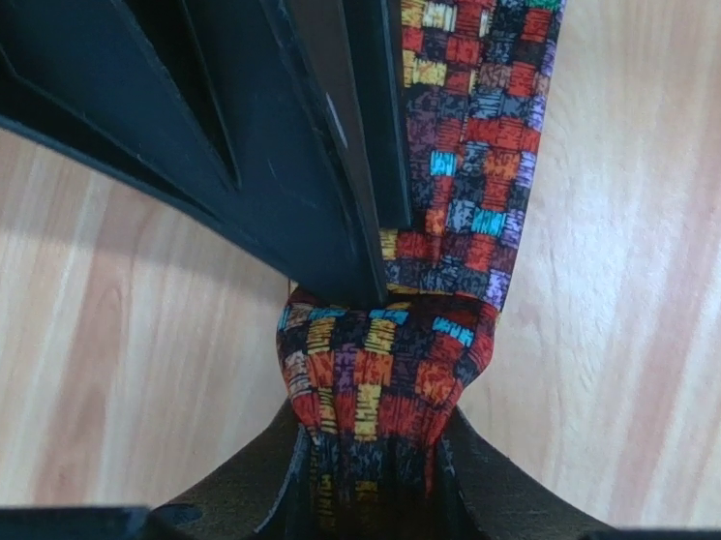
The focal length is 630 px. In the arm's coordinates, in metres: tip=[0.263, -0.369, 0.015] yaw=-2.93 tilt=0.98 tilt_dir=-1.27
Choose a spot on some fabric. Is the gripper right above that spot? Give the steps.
Fabric: pixel (381, 366)
Spot straight below the gripper: (376, 397)
Offset right in the picture ≈ 0.006 m
Offset up in the picture ≈ 0.007 m
Picture right, in the arm's axes = (cos(yaw), sin(yaw)) = (cos(-2.93), sin(-2.93)) = (-0.978, -0.210)
Picture up, in the arm's axes = (-sin(yaw), cos(yaw)) = (0.210, -0.978)
Move = offset right · picture right + offset up · picture up = 0.006 · (-0.978, -0.210) + 0.007 · (0.210, -0.978) = (-0.004, -0.008) m
Goal = tip + move = (0.263, -0.369) + (-0.004, -0.008) = (0.259, -0.377) m
Length of the move = √((-0.004)² + (-0.008)²) = 0.009 m
Lined up (within 0.02 m)? 0.009 < 0.02, so yes
